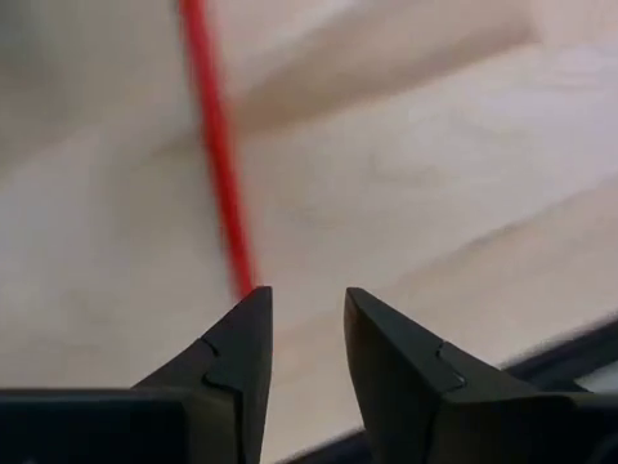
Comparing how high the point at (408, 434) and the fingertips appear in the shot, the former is lower.
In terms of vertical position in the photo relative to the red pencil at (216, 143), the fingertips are further down.
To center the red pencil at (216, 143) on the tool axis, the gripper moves 2.8 cm to the left and 3.8 cm up.
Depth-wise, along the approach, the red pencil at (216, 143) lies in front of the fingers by 3.1 cm.
